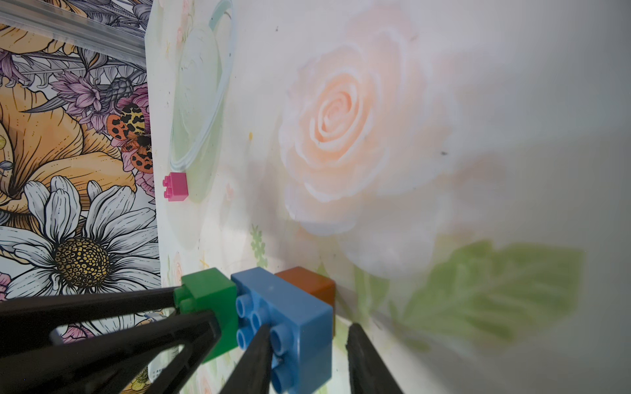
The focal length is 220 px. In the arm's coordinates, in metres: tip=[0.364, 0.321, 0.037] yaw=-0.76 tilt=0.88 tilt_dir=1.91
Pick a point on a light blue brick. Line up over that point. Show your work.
Light blue brick: at (270, 301)
Where the gripper would land: (311, 331)
Gap right in the image ≈ -0.017 m
Gap up in the image ≈ 0.010 m
Image right, in the arm's axes = (cos(yaw), sin(yaw)) = (cos(-0.76), sin(-0.76)) = (0.725, -0.689)
Image up, in the arm's axes = (-sin(yaw), cos(yaw)) = (0.689, 0.725)
Move = gap right × image right + gap up × image up = -0.017 × (0.725, -0.689) + 0.010 × (0.689, 0.725) = (-0.005, 0.019) m
Target = tip + move = (0.364, 0.321) + (-0.005, 0.019) = (0.359, 0.340) m
Length of the move = √((-0.005)² + 0.019²) = 0.01965 m
Already lined up (within 0.02 m)? 0.01965 < 0.02, so yes
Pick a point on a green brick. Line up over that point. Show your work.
Green brick: at (207, 292)
Where the gripper would land: (311, 331)
Gap right in the image ≈ -0.049 m
Gap up in the image ≈ 0.008 m
Image right, in the arm's axes = (cos(yaw), sin(yaw)) = (cos(-0.76), sin(-0.76)) = (0.725, -0.689)
Image up, in the arm's axes = (-sin(yaw), cos(yaw)) = (0.689, 0.725)
Move = gap right × image right + gap up × image up = -0.049 × (0.725, -0.689) + 0.008 × (0.689, 0.725) = (-0.030, 0.040) m
Target = tip + move = (0.364, 0.321) + (-0.030, 0.040) = (0.334, 0.361) m
Length of the move = √((-0.030)² + 0.040²) = 0.050 m
Already lined up (within 0.02 m)? 0.050 ≥ 0.02, so no
